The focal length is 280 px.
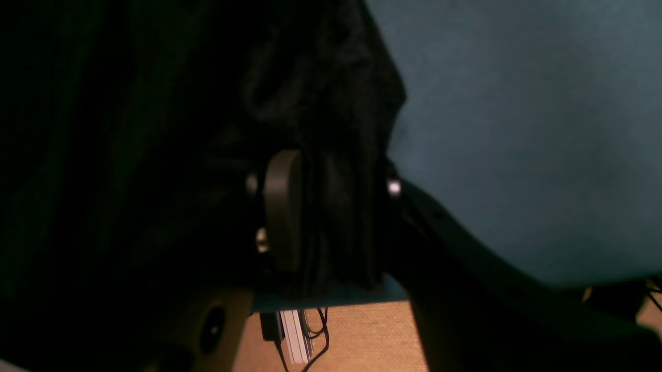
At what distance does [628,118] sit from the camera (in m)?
0.097

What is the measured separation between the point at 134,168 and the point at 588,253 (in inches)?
7.24

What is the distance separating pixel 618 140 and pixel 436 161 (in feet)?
0.203

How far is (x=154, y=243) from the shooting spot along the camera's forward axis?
0.411 ft

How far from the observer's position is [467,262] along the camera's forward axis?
6.1 cm

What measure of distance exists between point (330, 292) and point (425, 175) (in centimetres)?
5.8

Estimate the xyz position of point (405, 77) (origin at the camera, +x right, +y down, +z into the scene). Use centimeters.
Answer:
(2.7, -4.1, 10.7)

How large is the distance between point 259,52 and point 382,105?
0.173ft

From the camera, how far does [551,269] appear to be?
10.5 cm

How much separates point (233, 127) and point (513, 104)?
0.356 ft

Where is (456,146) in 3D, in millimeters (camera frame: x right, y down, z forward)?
(48, -15, 110)

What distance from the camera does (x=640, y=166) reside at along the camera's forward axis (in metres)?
0.097

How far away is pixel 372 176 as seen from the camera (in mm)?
100

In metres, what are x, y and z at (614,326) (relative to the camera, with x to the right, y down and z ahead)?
(0.046, 0.023, 0.045)

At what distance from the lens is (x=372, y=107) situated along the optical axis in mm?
100

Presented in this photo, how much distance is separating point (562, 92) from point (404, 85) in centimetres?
5.6

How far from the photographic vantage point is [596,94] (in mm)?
98

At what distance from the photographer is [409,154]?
109 millimetres
